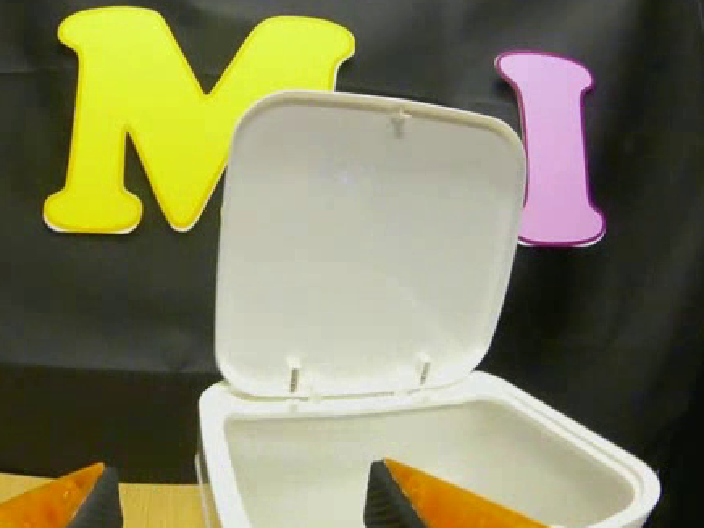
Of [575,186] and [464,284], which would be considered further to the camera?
[575,186]

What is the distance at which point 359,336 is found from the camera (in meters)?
0.302

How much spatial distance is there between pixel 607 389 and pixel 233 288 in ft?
2.141

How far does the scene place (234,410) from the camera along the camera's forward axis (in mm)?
270

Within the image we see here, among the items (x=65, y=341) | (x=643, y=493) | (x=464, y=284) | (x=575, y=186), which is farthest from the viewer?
(x=575, y=186)

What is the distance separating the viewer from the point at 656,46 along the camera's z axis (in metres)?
0.650

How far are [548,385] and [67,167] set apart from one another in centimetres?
70.5

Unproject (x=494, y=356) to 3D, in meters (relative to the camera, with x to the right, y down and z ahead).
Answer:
(0.206, 0.145, 0.702)

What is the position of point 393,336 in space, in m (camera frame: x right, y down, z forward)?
(0.026, 0.050, 0.309)

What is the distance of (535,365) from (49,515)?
69.7cm

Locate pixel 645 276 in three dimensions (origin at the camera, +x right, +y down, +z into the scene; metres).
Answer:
(0.441, 0.022, 0.681)

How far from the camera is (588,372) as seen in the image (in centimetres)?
69.2

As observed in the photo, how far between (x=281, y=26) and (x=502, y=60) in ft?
1.031

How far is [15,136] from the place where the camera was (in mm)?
454

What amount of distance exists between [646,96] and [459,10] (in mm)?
319

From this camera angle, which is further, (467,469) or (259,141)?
(467,469)

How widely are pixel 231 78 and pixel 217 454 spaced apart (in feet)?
1.566

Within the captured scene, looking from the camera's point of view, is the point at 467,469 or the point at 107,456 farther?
the point at 107,456

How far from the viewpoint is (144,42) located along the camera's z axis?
1.624 feet

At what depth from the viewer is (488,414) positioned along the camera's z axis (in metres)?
0.314

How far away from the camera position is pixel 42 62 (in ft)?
1.496

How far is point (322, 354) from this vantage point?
297 mm

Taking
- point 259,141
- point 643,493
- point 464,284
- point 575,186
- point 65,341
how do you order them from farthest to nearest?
point 575,186, point 65,341, point 464,284, point 259,141, point 643,493
